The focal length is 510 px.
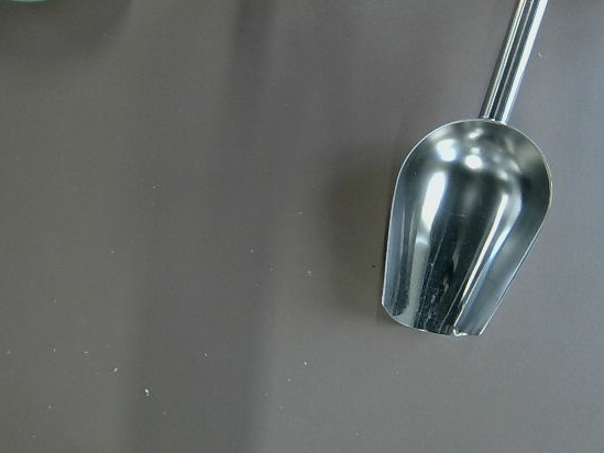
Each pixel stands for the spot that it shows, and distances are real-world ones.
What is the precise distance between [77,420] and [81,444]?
17 mm

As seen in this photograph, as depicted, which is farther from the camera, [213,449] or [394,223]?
[213,449]

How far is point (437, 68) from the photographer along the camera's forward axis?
0.355m

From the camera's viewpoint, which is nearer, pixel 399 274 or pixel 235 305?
pixel 399 274

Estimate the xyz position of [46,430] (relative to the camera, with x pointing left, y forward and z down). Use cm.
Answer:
(18.1, 36.9, 14.5)

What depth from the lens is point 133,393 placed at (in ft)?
1.201

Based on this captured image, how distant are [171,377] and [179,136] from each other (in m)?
0.171

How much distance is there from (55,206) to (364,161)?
22.2 centimetres

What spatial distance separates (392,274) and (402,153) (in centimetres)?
8.6

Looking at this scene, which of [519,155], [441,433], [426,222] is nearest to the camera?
[519,155]

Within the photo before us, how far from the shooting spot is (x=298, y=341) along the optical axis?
1.183 ft

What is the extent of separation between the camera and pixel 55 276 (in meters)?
0.369

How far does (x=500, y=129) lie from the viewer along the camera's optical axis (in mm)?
308

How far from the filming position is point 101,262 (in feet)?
1.205

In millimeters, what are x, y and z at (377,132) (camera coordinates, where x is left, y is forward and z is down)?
(-54, 357, -67)

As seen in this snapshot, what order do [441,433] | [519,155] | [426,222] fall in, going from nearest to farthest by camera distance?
[519,155] → [426,222] → [441,433]

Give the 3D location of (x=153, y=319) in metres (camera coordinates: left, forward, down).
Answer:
(0.105, 0.366, 0.066)

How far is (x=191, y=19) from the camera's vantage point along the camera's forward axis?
0.364 metres

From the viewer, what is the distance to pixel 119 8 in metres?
0.366

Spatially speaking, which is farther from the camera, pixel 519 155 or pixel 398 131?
pixel 398 131

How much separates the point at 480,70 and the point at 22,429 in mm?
412

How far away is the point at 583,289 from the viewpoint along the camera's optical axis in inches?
13.78

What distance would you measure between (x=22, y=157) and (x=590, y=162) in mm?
403
